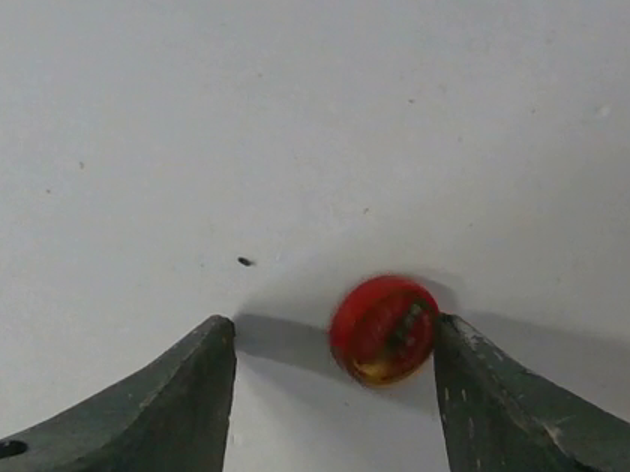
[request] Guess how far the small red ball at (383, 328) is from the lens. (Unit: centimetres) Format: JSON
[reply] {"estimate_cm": 15.0}
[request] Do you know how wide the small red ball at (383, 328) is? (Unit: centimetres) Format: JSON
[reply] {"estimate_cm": 2.7}
